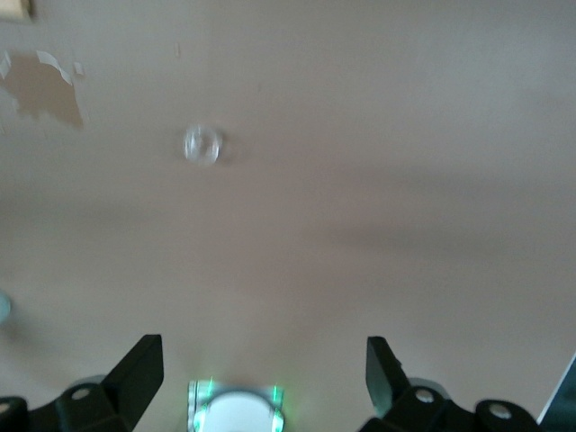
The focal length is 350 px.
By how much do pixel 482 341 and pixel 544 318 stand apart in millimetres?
125

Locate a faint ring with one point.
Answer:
(202,145)

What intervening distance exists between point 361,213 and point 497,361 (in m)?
0.449

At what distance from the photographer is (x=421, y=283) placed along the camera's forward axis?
25.20 inches

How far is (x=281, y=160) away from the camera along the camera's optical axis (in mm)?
551

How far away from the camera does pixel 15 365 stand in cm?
68.6

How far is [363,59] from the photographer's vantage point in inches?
19.71

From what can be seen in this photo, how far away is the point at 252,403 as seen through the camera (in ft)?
2.335

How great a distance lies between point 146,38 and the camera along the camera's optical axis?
483 mm

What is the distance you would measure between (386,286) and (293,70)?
0.405m

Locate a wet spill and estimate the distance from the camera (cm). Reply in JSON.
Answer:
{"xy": [40, 85], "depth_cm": 50.2}

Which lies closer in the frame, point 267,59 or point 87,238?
point 267,59

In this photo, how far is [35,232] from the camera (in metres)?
0.585

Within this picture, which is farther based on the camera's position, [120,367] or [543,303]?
[543,303]

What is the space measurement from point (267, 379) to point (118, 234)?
41.2cm

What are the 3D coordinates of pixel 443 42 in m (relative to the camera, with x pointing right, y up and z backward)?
(0.219, 0.251, -0.495)

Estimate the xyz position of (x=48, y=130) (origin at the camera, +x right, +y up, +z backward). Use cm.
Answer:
(-36.9, 13.3, -52.5)

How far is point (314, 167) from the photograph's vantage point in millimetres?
557
